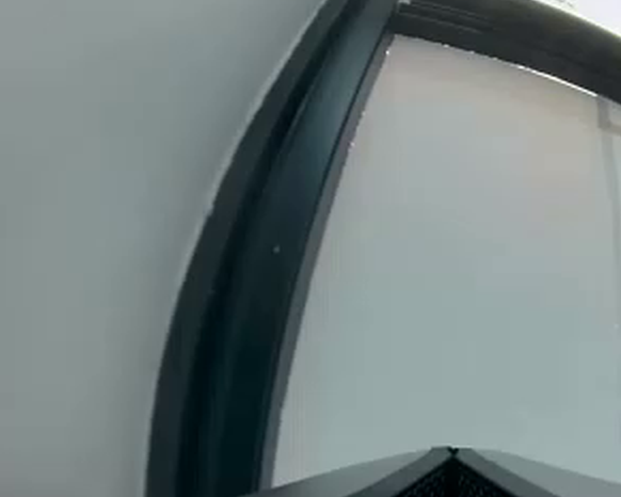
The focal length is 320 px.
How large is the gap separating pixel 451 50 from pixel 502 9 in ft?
0.40

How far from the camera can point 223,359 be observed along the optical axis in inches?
11.22

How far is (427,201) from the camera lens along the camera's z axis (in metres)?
0.40

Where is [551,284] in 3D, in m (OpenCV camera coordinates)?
(0.296, 0.038, 0.323)

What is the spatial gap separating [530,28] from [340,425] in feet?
2.07

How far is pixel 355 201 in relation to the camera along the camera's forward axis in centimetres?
42.4

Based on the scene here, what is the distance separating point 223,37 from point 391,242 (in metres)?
0.28

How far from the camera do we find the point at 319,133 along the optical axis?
1.221ft

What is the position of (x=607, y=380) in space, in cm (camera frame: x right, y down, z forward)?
(35.2, 15.9, 25.6)

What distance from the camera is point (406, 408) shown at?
0.31 m

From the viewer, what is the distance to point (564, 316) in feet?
0.99

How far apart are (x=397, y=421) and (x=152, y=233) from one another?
0.952 ft

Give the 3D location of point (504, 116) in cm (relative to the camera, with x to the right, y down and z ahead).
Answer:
(28.5, -22.5, 43.7)

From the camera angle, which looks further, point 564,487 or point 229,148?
point 229,148

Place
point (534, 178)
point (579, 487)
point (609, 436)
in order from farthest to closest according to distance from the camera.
1. point (534, 178)
2. point (609, 436)
3. point (579, 487)

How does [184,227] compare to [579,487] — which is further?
[184,227]

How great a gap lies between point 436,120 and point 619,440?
52.6cm

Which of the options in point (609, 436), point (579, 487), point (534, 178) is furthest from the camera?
point (534, 178)

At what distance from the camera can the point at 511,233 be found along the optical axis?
36.2 centimetres

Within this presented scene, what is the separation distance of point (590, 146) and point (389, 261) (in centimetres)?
39.7

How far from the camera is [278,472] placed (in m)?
0.32

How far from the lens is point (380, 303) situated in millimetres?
365

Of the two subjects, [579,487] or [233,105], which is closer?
[579,487]
